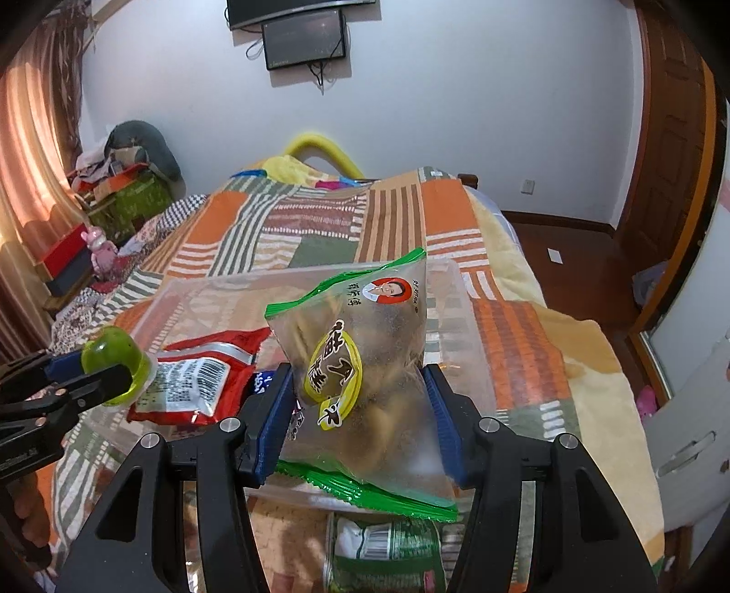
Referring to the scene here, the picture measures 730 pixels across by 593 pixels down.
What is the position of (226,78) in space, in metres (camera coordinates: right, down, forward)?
(-0.687, -1.188, 1.007)

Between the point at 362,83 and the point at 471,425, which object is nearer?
the point at 471,425

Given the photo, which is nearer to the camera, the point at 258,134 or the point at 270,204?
the point at 270,204

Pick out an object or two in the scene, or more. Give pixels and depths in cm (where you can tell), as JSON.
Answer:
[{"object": "green-white packet", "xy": [388, 543], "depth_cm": 10.3}, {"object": "bin", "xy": [456, 292], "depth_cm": 17.0}, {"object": "clear green-edged snack bag", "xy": [365, 361]}]

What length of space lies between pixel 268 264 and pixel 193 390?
36.2 cm

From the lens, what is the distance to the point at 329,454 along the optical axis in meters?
0.09

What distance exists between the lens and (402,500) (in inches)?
3.23

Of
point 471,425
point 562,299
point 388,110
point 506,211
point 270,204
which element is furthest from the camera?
point 506,211

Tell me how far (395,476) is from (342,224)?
498 mm

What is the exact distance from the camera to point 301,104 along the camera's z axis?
3.770 feet

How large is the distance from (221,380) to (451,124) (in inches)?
60.29

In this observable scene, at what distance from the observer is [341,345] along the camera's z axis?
91mm

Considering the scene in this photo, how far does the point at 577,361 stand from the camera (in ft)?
0.58

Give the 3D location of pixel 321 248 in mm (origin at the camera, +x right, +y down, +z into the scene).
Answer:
(-64, -100, 498)

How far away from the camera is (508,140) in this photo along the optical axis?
1.19 meters

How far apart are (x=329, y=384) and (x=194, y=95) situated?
1768 mm

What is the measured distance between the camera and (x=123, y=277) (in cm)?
70.8

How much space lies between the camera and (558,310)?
991 mm
